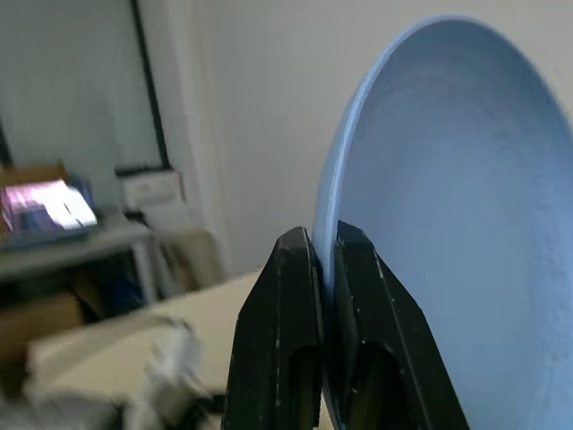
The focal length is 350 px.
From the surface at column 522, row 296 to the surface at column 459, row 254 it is 5.1 cm.
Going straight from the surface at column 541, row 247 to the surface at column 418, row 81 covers 11.2 cm.
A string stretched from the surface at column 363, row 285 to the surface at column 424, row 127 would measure 9.2 cm.
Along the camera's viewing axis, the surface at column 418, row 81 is 12.9 cm out.
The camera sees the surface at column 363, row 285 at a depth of 6.8 cm.
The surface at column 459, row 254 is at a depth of 14.5 cm.
